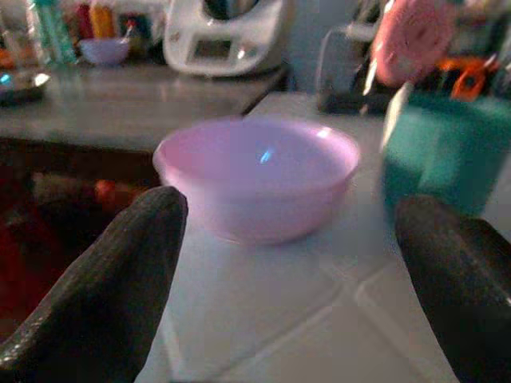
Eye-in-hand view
distance camera the bowl at pixel <100, 51>
Measure in centimetres. Roughly is fine. Digits only. 89
distance camera the mug at pixel <445, 145>
Measure in centimetres. Roughly is fine. Digits only. 19
If you measured the bowl at pixel <100, 51> with a tape, what would you get along its longest side, in centimetres? Roughly is fine. Digits only. 12
